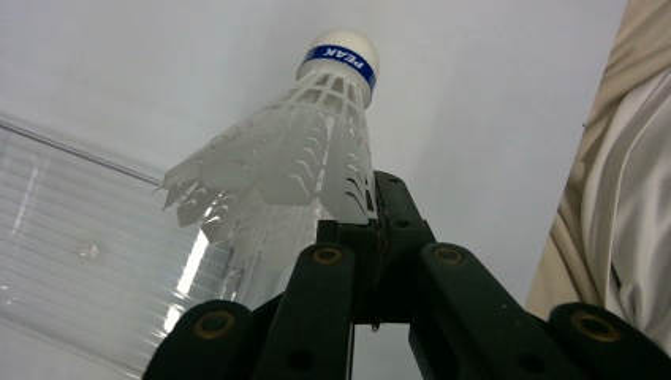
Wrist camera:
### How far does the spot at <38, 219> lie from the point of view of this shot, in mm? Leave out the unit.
267

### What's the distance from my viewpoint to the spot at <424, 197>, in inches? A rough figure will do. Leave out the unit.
10

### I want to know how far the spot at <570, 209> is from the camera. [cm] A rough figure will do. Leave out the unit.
29

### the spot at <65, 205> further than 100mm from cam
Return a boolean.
True

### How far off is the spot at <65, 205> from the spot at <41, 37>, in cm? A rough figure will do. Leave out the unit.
14

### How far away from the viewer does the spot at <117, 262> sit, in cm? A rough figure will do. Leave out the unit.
26

